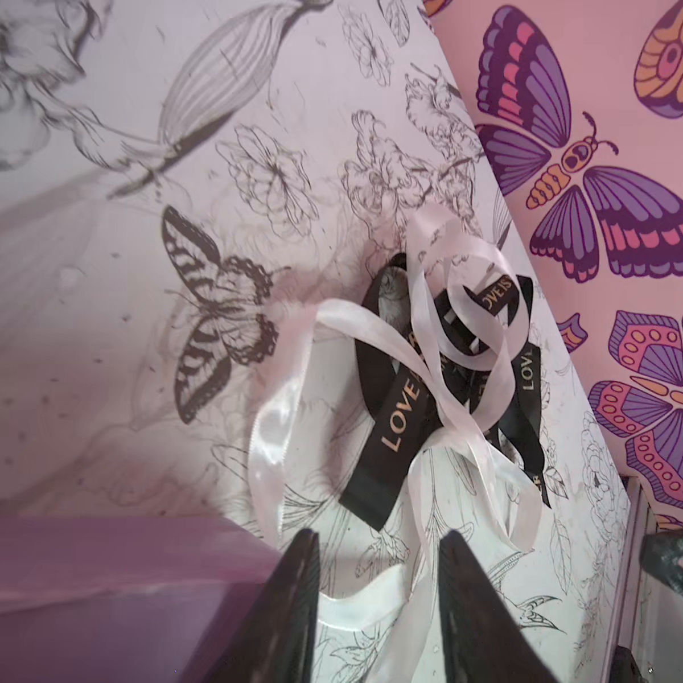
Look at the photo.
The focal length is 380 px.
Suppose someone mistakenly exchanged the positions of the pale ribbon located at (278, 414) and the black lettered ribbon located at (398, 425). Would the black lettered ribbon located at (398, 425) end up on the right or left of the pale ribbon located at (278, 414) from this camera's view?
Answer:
Left.
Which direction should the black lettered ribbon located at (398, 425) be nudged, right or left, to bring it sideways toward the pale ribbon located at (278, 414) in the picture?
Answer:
Left.
